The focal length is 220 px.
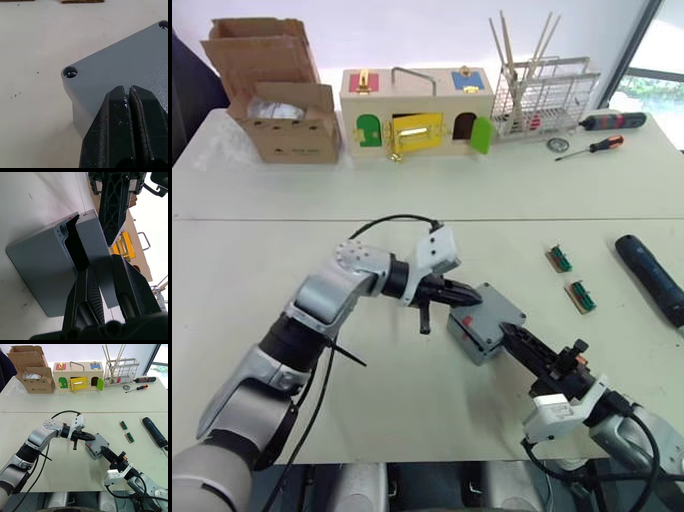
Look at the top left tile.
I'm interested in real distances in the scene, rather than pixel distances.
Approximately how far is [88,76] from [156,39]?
47mm

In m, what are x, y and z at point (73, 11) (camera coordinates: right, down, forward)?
(-0.011, -0.079, 0.231)

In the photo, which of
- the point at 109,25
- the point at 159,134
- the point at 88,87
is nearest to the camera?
the point at 159,134

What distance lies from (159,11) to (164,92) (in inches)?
6.92

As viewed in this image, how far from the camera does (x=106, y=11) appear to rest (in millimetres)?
236

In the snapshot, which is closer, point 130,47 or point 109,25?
point 130,47

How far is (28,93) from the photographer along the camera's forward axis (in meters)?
0.167

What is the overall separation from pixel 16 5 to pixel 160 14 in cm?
16.0

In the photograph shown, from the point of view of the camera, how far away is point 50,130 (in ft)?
0.494

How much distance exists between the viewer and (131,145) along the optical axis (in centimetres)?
6.1

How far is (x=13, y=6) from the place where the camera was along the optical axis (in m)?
0.228

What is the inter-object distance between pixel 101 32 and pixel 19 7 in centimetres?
9.0

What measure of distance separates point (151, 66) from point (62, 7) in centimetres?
15.4

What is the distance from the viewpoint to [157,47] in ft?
0.390

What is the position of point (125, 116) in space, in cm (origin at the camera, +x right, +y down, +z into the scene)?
(1.4, 1.1, 7.2)

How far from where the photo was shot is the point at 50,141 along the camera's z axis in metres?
0.146

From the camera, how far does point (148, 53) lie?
0.386 ft

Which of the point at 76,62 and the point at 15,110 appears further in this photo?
the point at 15,110

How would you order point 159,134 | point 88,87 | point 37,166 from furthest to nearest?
point 37,166 > point 88,87 > point 159,134

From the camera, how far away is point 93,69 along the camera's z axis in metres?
0.114

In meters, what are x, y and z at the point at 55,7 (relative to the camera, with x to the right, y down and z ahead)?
(-0.031, -0.082, 0.232)

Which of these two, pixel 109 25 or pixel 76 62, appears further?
pixel 109 25
